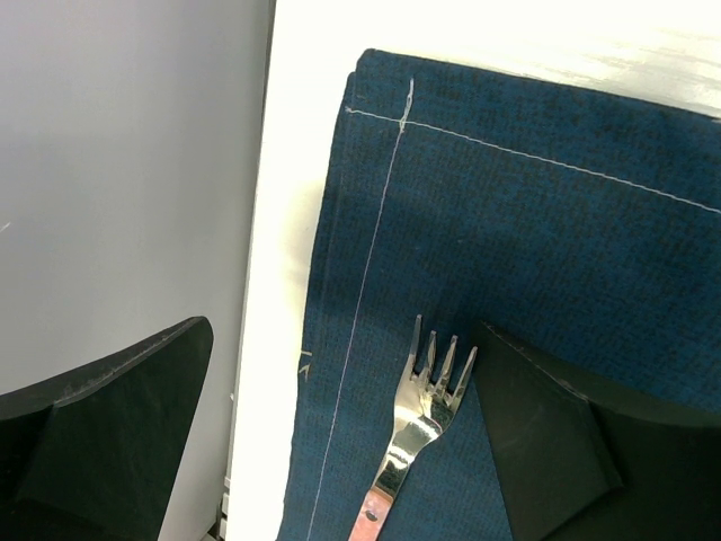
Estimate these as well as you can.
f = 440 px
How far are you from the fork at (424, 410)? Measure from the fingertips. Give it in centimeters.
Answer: 5.1 cm
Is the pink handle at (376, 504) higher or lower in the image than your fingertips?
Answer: lower
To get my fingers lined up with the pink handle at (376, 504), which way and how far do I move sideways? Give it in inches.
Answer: 0.6 in right
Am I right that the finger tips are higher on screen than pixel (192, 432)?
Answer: yes
